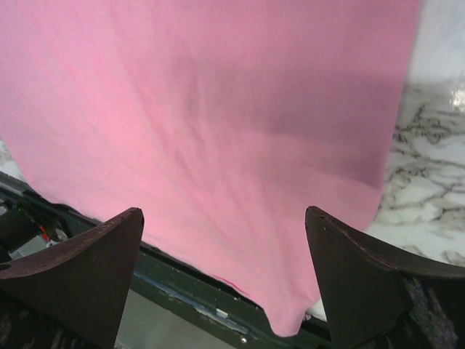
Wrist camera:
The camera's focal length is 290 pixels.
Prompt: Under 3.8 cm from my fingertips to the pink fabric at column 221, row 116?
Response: No

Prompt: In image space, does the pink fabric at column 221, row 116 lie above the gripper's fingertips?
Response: Yes

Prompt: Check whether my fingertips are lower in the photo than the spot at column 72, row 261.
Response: No

